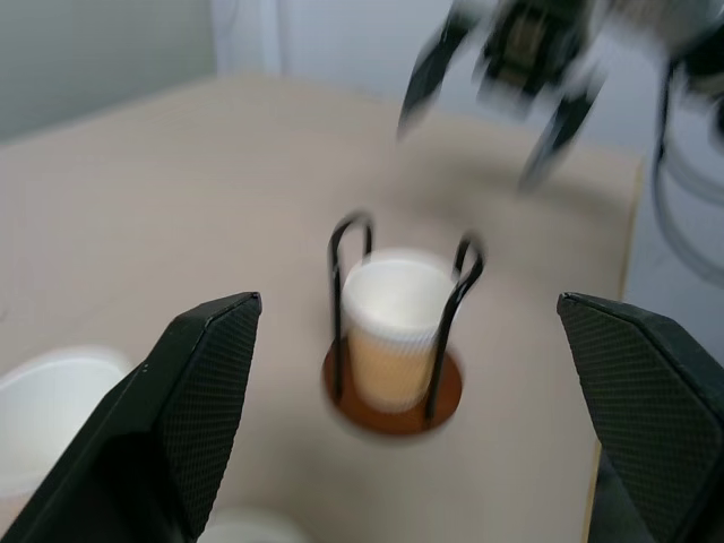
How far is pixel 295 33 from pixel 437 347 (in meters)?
0.91

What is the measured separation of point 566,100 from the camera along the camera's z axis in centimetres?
27.1

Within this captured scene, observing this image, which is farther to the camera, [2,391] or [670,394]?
[2,391]

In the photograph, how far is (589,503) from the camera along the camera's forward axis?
10.55 inches

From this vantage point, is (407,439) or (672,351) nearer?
(672,351)

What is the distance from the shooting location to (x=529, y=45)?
259 mm

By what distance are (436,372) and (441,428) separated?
5.1 cm

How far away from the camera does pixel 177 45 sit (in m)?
0.89

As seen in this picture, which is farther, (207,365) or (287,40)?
(287,40)

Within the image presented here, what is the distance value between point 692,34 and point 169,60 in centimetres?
88.8

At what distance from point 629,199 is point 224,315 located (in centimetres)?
59.2

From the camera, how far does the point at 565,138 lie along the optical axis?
10.75 inches

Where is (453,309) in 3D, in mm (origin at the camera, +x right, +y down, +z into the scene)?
(51, 20, 254)

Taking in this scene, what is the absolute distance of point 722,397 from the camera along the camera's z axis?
0.06 meters

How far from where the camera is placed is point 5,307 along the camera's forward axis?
38.0 cm

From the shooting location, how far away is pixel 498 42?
0.874ft

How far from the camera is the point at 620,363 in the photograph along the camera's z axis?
0.08 meters

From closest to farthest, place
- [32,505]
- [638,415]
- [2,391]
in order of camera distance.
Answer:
[32,505] → [638,415] → [2,391]

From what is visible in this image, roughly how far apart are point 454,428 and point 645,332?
0.25 meters

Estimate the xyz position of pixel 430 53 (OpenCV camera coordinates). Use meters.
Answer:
(0.045, -0.145, 0.291)

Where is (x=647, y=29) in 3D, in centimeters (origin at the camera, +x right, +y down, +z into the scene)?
(21.0, -18.0, 32.4)

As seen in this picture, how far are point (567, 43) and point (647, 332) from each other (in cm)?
24.0

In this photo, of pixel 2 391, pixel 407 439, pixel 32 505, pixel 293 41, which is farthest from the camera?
pixel 293 41
